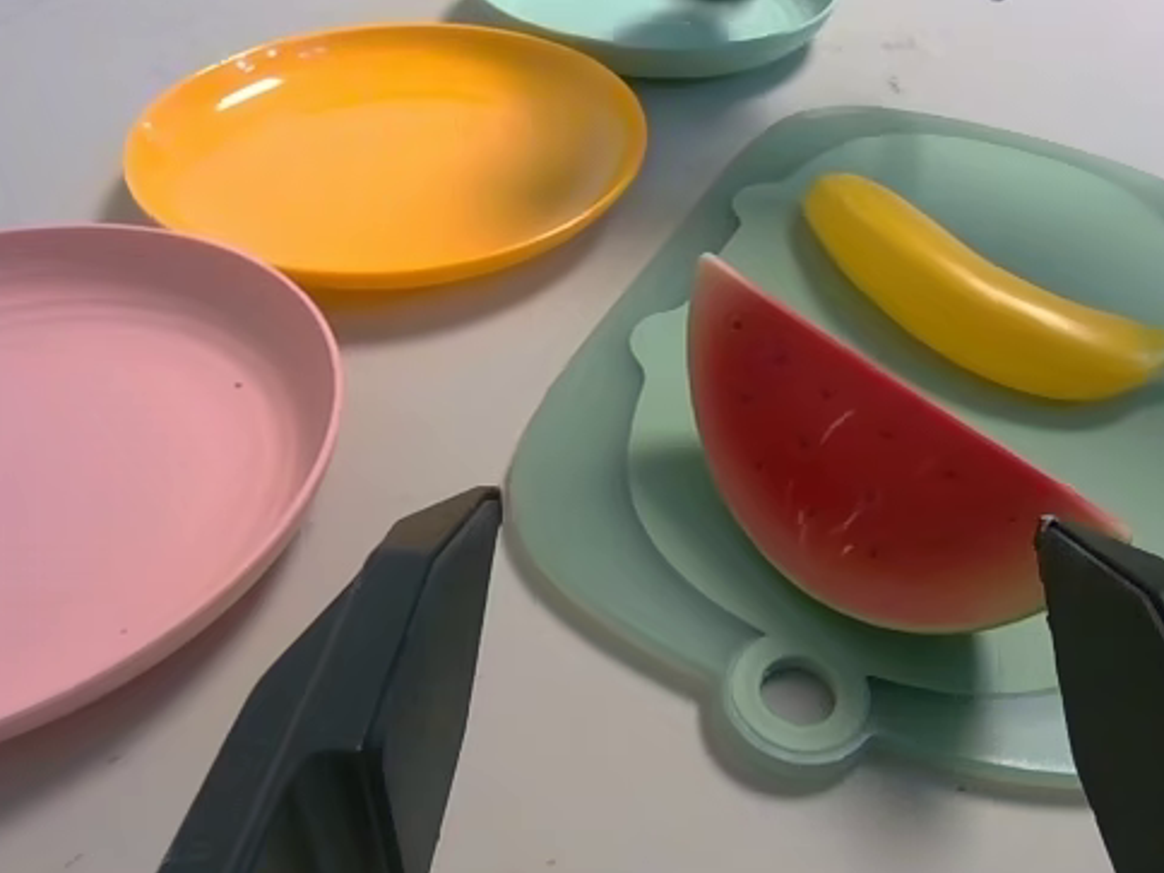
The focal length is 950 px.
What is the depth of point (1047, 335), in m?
0.32
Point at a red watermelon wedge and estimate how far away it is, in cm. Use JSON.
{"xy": [900, 518], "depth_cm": 22.7}
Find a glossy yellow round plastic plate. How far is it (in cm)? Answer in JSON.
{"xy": [431, 152], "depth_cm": 40.8}
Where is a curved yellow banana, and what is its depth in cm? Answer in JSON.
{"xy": [1044, 345], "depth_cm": 32.3}
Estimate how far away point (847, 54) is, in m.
0.51
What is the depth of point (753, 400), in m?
0.25
